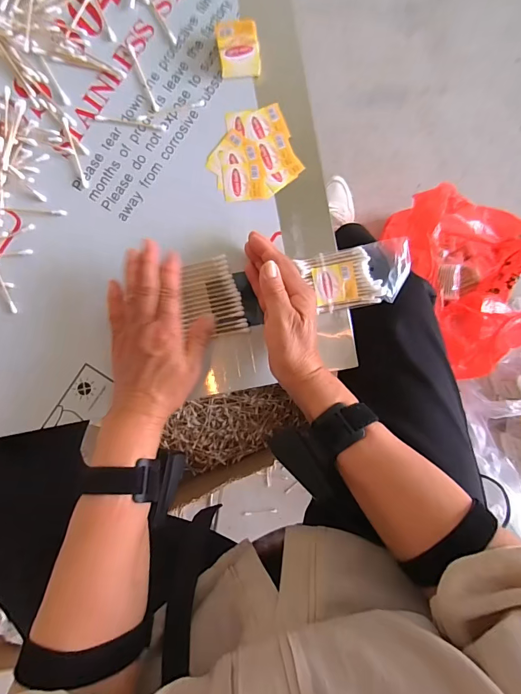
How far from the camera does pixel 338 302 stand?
1.320 feet

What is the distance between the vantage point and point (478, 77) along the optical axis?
0.856 m

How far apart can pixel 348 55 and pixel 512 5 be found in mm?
389

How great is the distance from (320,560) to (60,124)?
49.0cm

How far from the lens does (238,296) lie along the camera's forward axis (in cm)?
40.6

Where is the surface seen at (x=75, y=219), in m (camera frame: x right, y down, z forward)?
(-0.195, -0.135, 0.403)

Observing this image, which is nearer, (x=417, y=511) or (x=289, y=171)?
(x=417, y=511)

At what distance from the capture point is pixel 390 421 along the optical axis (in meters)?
0.392

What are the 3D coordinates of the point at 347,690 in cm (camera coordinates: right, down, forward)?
(4.3, 17.1, 19.1)

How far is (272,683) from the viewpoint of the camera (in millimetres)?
202

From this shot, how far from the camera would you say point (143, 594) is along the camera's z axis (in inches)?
11.96

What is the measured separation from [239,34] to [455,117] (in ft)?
2.337

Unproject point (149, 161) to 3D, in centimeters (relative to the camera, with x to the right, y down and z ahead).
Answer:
(-11.8, -19.8, 40.4)

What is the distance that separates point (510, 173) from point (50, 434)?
1.070 metres

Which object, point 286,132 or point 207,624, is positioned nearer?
point 207,624

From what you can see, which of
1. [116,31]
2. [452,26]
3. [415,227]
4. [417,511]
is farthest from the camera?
[452,26]

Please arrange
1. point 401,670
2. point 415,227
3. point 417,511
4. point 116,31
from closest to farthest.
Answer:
point 401,670, point 417,511, point 116,31, point 415,227

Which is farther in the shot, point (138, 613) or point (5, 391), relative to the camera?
point (5, 391)

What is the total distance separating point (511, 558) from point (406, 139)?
2.930ft

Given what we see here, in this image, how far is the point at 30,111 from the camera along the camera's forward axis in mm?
395

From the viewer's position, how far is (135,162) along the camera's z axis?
0.404m

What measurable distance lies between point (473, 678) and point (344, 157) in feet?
2.916

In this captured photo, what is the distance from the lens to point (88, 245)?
405 millimetres
